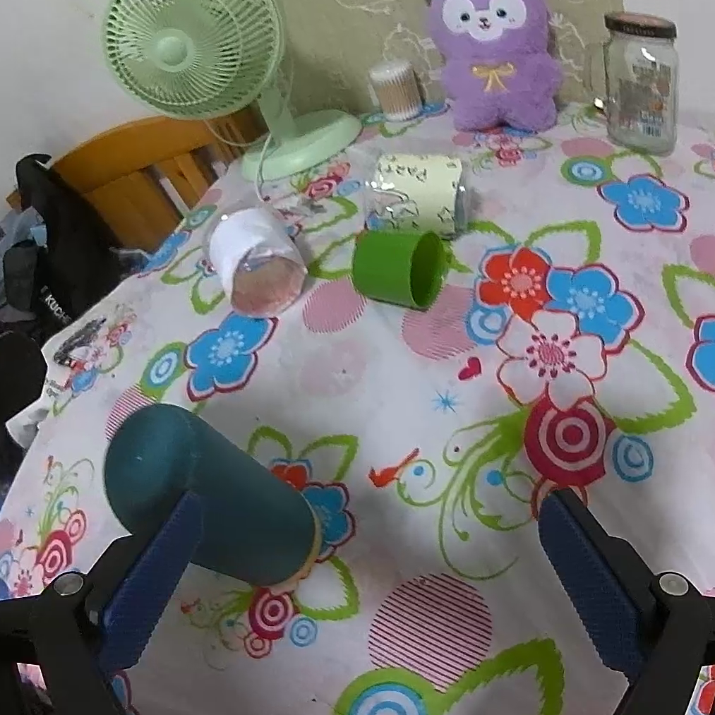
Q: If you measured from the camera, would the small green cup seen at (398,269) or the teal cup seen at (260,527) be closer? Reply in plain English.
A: I'd say the teal cup.
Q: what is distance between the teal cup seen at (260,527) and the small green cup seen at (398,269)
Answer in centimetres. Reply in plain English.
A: About 17.3 cm.
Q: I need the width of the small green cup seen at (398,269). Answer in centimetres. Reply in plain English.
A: 4.7 cm wide.
